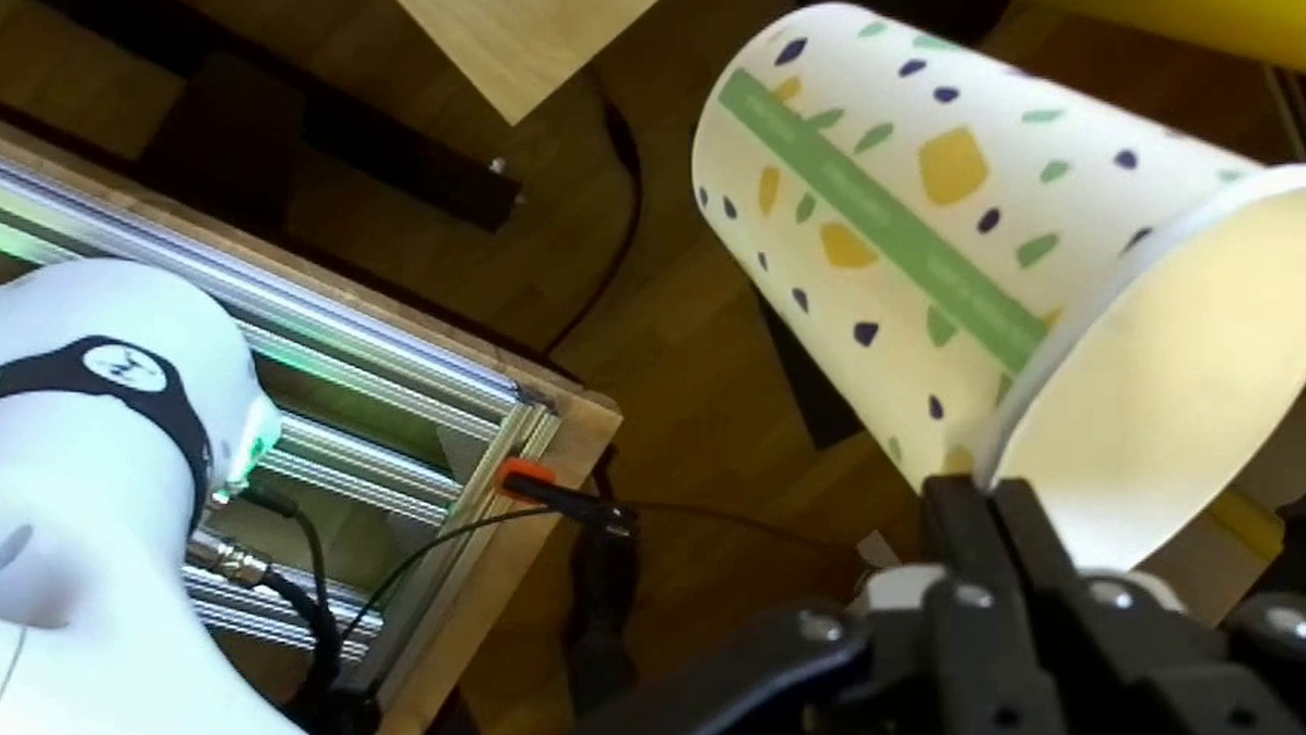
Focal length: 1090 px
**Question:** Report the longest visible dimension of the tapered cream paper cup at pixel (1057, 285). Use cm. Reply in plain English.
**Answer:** End to end, the tapered cream paper cup at pixel (1057, 285) spans about 12.7 cm.

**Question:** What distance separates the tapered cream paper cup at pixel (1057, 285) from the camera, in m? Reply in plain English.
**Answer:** Relative to the camera, the tapered cream paper cup at pixel (1057, 285) sits at a depth of 0.154 m.

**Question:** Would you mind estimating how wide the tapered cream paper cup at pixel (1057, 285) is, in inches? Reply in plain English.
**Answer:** The tapered cream paper cup at pixel (1057, 285) has a width of 2.7 in.

